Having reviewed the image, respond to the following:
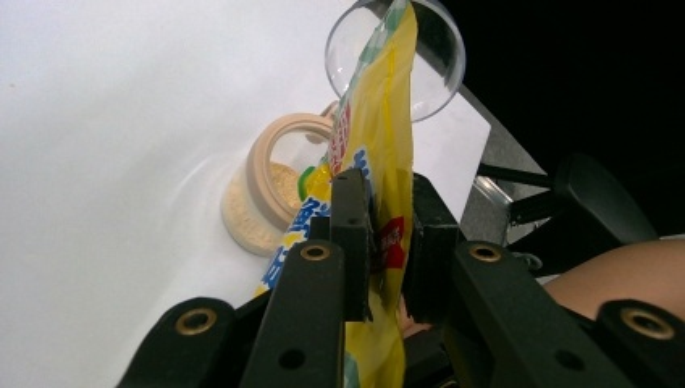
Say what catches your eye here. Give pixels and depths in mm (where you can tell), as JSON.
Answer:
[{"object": "pouch", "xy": [380, 146]}, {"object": "open jar", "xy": [270, 183], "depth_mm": 200}]

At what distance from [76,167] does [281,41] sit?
0.706 feet

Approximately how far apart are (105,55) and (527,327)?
1.064 feet

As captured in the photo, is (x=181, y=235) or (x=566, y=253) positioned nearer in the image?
(x=181, y=235)

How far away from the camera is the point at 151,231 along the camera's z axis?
0.808 feet

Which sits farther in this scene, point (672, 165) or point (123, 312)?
point (672, 165)

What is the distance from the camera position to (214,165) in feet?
0.93

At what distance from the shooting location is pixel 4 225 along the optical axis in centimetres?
20.9

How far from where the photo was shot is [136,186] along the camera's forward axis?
250 millimetres

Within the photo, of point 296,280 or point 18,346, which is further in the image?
point 18,346

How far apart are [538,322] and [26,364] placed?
26.2 cm

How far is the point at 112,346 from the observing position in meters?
0.22

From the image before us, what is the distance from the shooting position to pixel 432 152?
411 mm

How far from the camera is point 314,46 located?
14.59 inches

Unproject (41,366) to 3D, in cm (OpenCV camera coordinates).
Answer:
(-17.2, 9.8, 19.9)

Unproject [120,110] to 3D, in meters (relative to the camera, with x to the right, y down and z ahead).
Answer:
(-0.166, -0.062, 0.260)

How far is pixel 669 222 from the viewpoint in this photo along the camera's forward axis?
112.1 cm
